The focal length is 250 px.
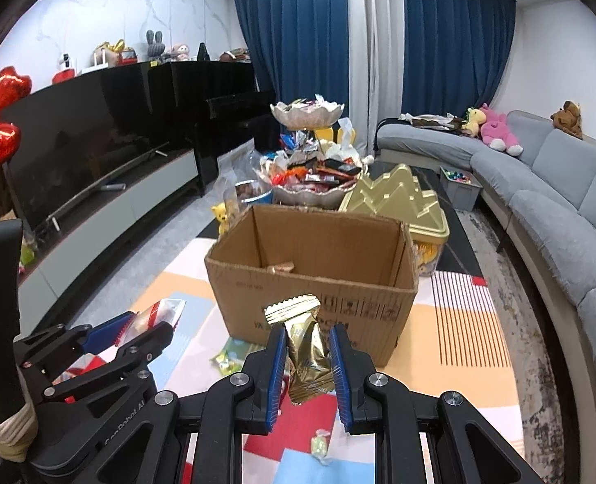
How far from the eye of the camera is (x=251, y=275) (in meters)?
0.257

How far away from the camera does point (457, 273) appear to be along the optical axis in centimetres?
44.6

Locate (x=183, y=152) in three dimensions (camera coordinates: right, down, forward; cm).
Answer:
(-79.7, -63.6, 156.6)

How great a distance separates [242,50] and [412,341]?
296.6 centimetres

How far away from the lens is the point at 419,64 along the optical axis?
1.860 m

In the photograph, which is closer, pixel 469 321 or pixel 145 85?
pixel 469 321

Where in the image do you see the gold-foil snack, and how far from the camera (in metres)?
(306, 350), 0.116 metres

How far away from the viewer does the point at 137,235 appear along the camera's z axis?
1.446 meters

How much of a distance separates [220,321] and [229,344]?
0.053 m

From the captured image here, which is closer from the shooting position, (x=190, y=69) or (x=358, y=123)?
(x=190, y=69)

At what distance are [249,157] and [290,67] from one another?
216.0 centimetres

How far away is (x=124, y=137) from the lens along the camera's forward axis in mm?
1282

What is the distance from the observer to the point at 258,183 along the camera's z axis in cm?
49.7

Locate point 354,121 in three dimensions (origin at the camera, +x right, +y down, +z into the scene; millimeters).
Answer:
(566, -1253, 2347)

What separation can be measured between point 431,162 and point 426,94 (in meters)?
1.060

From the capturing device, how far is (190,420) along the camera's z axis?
0.188ft

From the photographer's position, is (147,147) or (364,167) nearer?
(364,167)

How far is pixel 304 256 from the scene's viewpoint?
407mm
